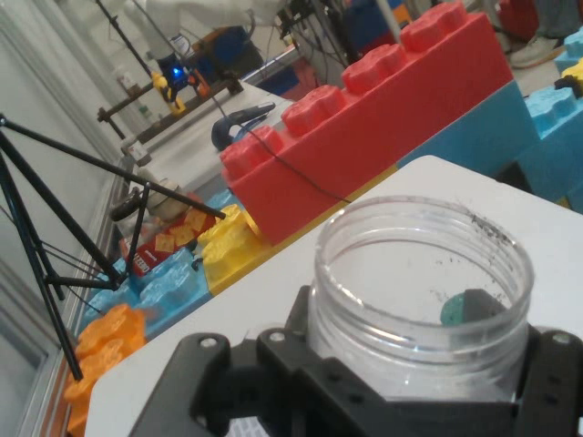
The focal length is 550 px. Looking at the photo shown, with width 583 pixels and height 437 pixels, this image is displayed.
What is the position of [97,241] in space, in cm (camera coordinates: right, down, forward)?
(-54.2, 6.9, 152.8)

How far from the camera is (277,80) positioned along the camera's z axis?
8.188 feet

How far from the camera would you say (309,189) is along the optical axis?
39.12 inches

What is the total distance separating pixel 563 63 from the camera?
1305 millimetres

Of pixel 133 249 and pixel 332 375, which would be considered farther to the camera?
pixel 133 249

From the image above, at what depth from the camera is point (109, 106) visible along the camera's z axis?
320.5 centimetres

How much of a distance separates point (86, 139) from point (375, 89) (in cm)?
170.5

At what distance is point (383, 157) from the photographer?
3.338 ft

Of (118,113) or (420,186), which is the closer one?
(420,186)

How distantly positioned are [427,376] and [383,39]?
2.426 meters

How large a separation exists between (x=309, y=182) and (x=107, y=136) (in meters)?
1.691

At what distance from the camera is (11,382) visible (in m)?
0.935

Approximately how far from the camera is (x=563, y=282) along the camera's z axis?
0.459 metres

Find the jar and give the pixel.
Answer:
(420, 292)

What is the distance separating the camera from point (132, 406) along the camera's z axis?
25.51 inches

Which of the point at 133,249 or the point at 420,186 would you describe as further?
the point at 133,249

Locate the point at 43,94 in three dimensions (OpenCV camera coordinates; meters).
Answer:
(-0.968, -0.474, 2.147)

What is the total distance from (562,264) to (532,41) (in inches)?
73.83
